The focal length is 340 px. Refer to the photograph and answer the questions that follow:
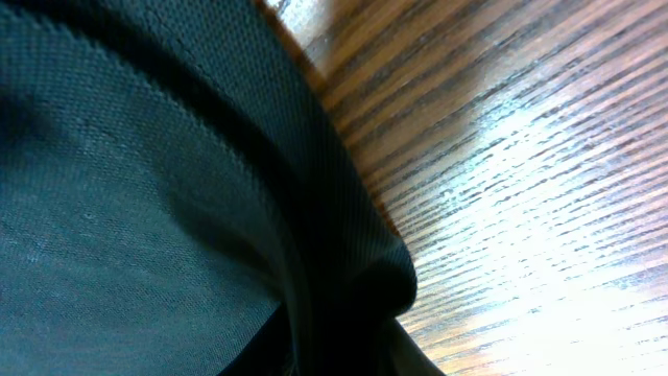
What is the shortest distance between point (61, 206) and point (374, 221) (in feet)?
0.229

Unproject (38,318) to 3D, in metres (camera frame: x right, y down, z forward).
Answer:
(-0.093, 0.042, 0.106)

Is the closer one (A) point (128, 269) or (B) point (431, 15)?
(B) point (431, 15)

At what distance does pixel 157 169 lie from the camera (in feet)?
0.220

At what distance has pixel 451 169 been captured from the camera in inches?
2.58

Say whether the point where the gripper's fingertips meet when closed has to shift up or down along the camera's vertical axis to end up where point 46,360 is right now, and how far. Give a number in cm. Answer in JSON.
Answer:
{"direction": "down", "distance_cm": 3.1}

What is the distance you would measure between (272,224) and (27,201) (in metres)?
0.056

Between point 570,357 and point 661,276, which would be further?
point 570,357

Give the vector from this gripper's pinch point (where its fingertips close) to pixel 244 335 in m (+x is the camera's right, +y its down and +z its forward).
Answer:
(-0.026, 0.011, 0.009)

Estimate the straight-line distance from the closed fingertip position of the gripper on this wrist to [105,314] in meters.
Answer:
0.070

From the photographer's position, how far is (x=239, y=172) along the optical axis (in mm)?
63

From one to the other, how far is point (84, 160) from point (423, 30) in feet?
0.222

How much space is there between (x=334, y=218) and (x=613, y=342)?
9.7 cm

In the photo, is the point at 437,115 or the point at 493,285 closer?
the point at 437,115

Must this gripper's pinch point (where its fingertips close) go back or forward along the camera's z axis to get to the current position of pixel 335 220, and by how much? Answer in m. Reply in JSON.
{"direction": "back", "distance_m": 0.026}

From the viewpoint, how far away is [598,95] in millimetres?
55

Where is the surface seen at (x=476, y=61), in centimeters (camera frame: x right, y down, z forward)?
(2.3, -2.0, 5.3)

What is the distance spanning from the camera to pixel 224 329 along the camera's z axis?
103 millimetres

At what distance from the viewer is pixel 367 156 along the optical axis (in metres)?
0.065

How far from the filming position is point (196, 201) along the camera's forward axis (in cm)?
7.1

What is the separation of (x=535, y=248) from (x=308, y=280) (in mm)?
53

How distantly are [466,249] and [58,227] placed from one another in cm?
9.6

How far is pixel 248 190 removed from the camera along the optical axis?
6.5 cm

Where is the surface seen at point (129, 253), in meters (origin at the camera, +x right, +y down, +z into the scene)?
(-0.051, 0.017, 0.084)

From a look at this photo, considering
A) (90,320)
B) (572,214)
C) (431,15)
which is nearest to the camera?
(431,15)

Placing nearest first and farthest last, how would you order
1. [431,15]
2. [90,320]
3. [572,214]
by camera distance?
[431,15]
[572,214]
[90,320]

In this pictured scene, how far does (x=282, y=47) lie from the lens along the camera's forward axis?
5.2cm
